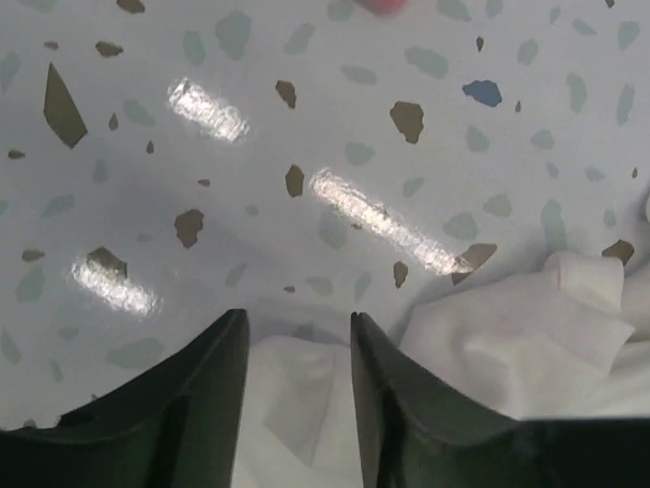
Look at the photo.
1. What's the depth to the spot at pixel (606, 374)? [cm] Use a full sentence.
The distance from the camera to the spot at pixel (606, 374) is 20 centimeters.
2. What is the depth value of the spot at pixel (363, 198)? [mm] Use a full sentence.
Seen from the camera, the spot at pixel (363, 198) lies at a depth of 220 millimeters.
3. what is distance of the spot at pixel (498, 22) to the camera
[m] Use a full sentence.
The spot at pixel (498, 22) sits 0.22 meters from the camera.
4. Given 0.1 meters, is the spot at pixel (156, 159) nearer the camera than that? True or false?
false
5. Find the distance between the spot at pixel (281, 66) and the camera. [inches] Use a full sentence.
The distance from the camera to the spot at pixel (281, 66) is 8 inches.
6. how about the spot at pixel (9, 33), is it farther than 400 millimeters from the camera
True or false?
false
